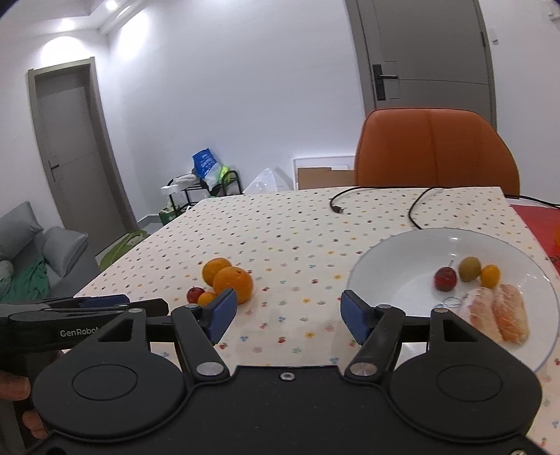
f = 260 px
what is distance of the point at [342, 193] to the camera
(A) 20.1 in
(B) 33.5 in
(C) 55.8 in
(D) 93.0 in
(A) 20.1 in
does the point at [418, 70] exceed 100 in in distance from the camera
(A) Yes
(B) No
(B) No
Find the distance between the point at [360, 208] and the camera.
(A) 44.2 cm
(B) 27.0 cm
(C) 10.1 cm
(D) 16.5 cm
(A) 44.2 cm
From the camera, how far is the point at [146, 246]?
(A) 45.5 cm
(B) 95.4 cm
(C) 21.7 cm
(A) 45.5 cm
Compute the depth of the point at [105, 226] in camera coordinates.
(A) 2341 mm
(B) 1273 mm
(A) 2341 mm
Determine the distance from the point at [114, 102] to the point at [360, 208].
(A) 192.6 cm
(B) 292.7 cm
(B) 292.7 cm
